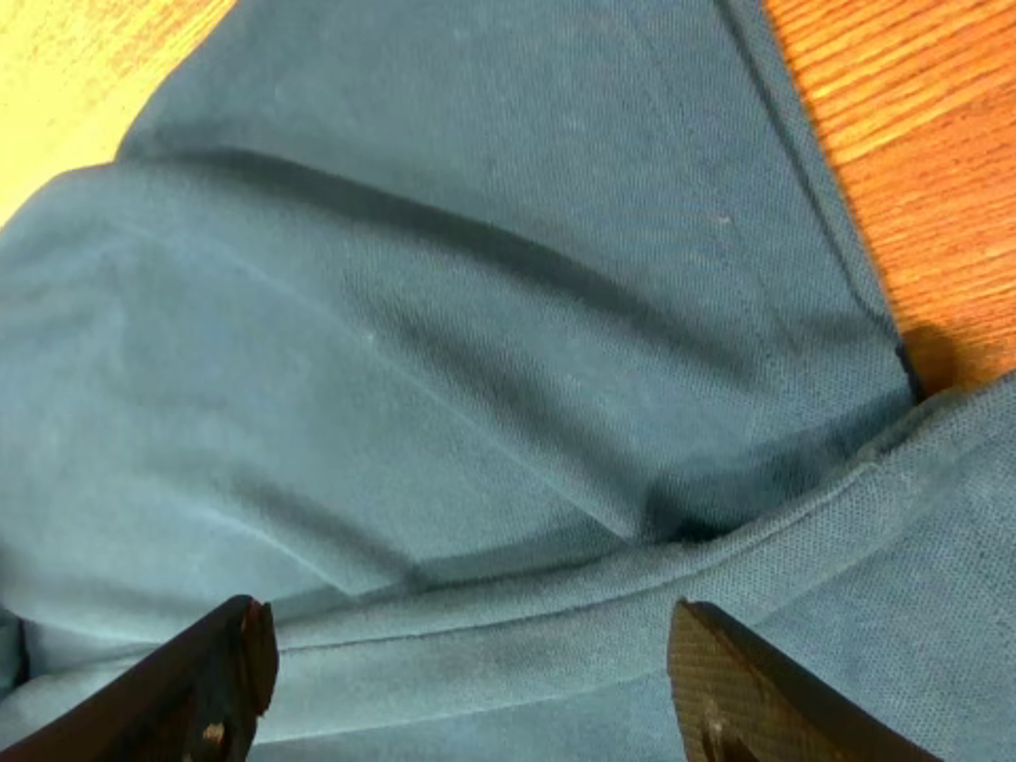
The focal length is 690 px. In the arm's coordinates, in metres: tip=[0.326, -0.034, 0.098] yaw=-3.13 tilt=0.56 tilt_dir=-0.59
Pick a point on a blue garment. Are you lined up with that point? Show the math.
Blue garment: pixel (420, 363)
Going straight down, the gripper lands at: (656, 462)
Offset right in the picture: about -0.078 m
Offset up in the picture: about 0.024 m
Picture right, in the arm's axes = (cos(yaw), sin(yaw)) = (cos(-3.13), sin(-3.13)) = (-1.000, -0.012)
Picture up, in the arm's axes = (-sin(yaw), cos(yaw)) = (0.012, -1.000)
Move = offset right * picture right + offset up * picture up = -0.078 * (-1.000, -0.012) + 0.024 * (0.012, -1.000) = (0.078, -0.023) m
Goal = tip + move = (0.326, -0.034) + (0.078, -0.023) = (0.404, -0.057) m
Distance to move = sqrt(0.078^2 + (-0.023)^2) = 0.081 m
Lined up (within 0.02 m)? 0.081 >= 0.02, so no
